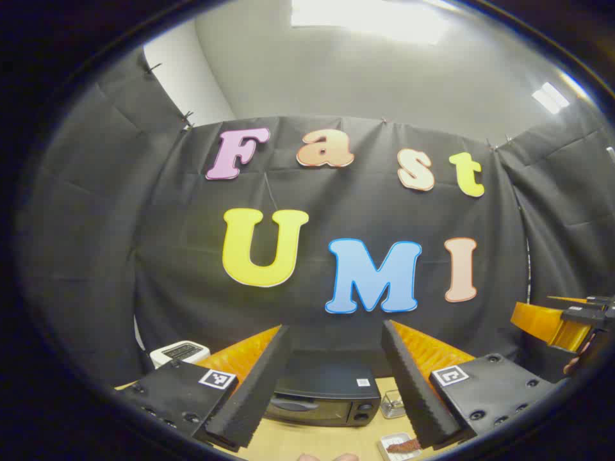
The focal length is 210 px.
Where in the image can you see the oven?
[324,404]

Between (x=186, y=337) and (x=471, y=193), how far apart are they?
5.130ft

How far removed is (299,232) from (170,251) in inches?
23.68

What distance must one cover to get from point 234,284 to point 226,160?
2.112 ft

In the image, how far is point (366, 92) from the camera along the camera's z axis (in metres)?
1.582

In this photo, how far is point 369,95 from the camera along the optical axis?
5.290 ft

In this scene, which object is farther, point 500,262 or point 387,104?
point 387,104

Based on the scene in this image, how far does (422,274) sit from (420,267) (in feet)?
0.118

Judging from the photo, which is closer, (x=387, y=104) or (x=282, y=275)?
(x=282, y=275)

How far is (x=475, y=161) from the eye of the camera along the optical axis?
762mm

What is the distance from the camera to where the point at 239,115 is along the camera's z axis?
7.041 feet

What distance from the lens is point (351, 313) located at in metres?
0.679

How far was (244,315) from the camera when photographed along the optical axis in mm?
705

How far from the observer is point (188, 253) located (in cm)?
77.3

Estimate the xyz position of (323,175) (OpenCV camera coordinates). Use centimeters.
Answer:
(6.4, -26.2, 82.1)

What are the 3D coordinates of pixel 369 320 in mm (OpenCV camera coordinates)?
(220, 379, 665)

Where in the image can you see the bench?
(318,442)

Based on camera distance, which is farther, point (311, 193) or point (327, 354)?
point (311, 193)

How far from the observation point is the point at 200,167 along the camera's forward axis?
2.901 feet
